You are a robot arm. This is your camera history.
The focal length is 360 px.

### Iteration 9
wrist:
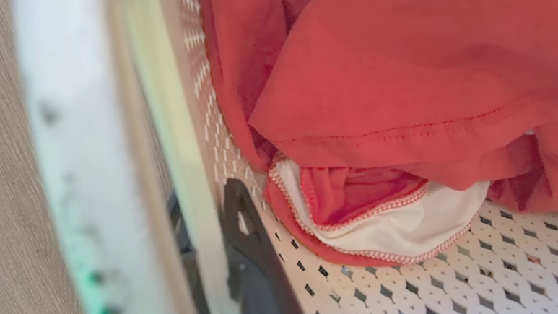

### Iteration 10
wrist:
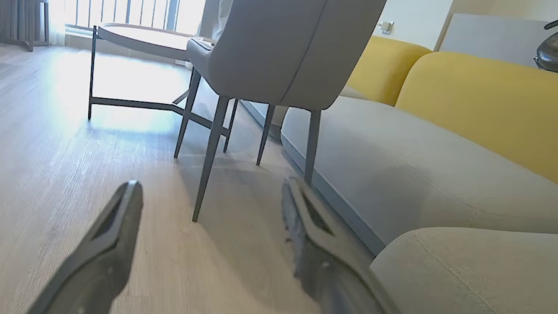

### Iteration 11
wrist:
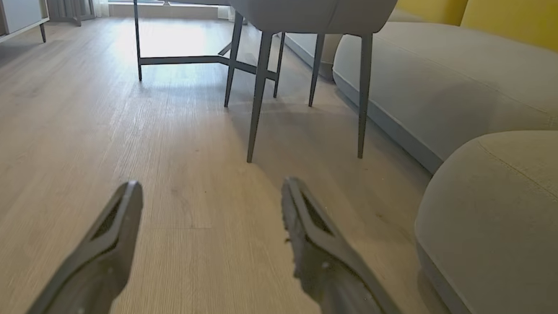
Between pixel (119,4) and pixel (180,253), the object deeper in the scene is pixel (119,4).
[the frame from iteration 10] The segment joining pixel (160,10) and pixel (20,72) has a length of 193.8 cm.
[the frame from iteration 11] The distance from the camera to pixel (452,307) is 67.4 cm.
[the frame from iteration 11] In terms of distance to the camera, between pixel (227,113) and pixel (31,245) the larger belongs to pixel (227,113).
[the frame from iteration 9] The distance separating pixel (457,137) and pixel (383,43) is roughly 5.4 cm.
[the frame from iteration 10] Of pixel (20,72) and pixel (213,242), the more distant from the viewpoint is pixel (20,72).
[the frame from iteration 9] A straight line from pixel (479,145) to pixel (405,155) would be 2.8 cm long.
